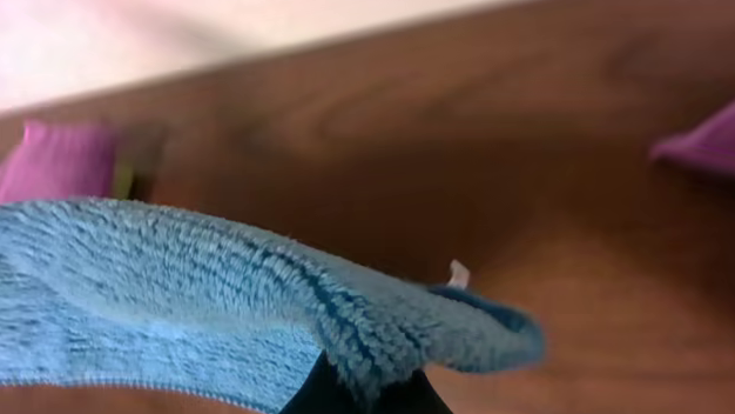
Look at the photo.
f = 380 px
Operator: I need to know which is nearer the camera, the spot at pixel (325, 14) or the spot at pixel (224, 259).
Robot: spot at pixel (224, 259)
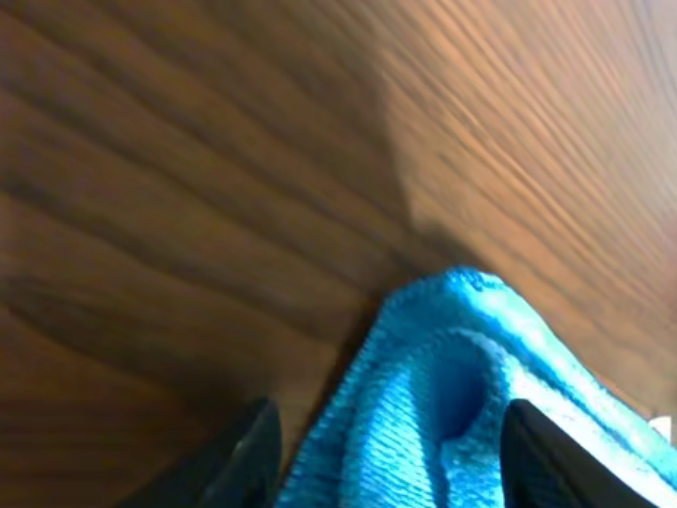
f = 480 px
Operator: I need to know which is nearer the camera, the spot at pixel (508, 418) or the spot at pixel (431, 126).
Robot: spot at pixel (508, 418)
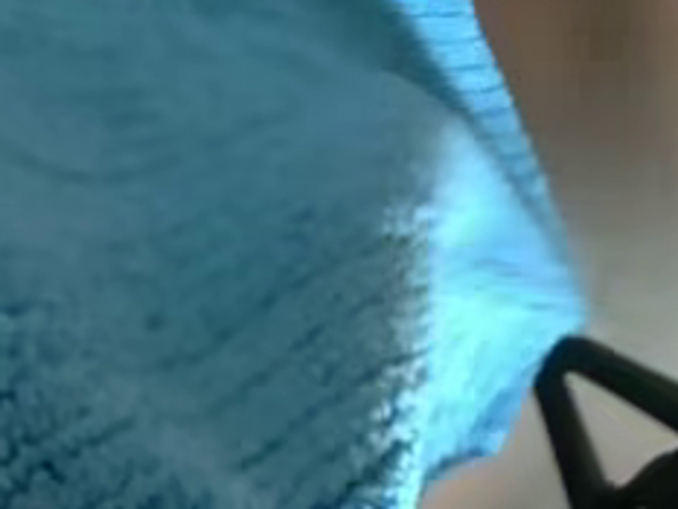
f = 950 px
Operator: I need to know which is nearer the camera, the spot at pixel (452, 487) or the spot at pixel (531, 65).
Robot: spot at pixel (531, 65)
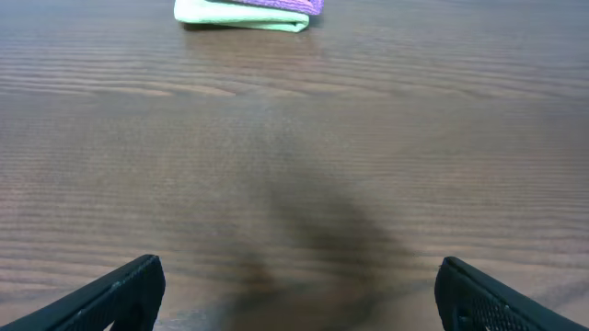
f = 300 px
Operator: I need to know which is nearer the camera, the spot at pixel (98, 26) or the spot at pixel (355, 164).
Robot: spot at pixel (355, 164)
